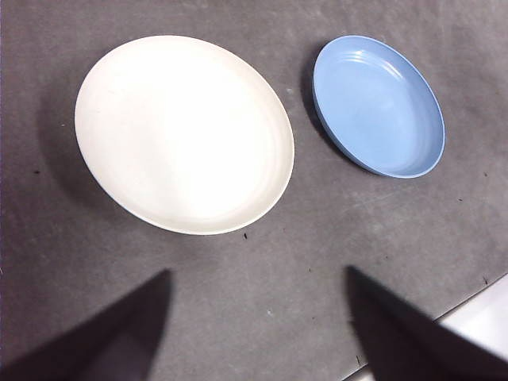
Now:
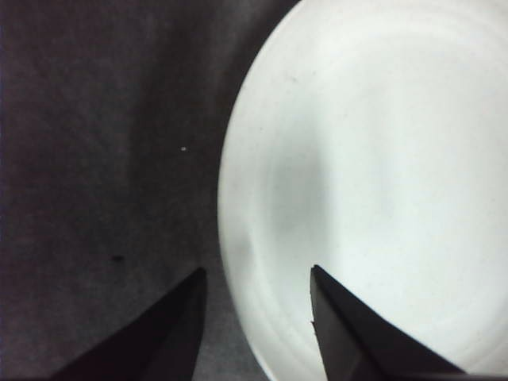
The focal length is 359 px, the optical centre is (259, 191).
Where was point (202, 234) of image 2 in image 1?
[78, 159]
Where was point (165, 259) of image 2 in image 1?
[60, 171]
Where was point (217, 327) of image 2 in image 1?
[92, 200]
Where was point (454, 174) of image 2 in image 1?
[205, 126]
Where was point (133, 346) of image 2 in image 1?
on the gripper
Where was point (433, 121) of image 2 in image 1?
[189, 105]
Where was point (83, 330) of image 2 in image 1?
[22, 203]
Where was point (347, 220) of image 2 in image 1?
[152, 148]
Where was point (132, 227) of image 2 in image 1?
[41, 158]
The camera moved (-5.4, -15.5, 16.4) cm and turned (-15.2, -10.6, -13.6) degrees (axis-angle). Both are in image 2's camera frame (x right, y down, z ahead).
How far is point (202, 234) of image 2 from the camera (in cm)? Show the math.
Same point in image 1: (78, 159)
Lens distortion: small
Without the rotation = (78, 159) rotated by (15.2, 10.6, 13.6) degrees = (168, 30)
Shift in y = 30 - 234 = -204 px
Pixels from centre = 30 - 191 = -161 px
Depth = (focal length · move down - pixels from centre · move ahead) / shift = (359 · (-15.5) - (-161) · 16.4) / (-204) = (-5564.5 - (-2640.4)) / (-204) = -2924.1 / (-204) = 14.3 cm
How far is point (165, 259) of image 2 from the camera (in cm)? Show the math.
Same point in image 1: (60, 171)
Lens distortion: small
Without the rotation = (60, 171) rotated by (15.2, 10.6, 13.6) degrees = (151, 39)
Shift in y = 39 - 259 = -220 px
Pixels from centre = 39 - 191 = -152 px
Depth = (focal length · move down - pixels from centre · move ahead) / shift = (359 · (-15.5) - (-152) · 16.4) / (-220) = (-5564.5 - (-2492.8)) / (-220) = -3071.7 / (-220) = 14.0 cm
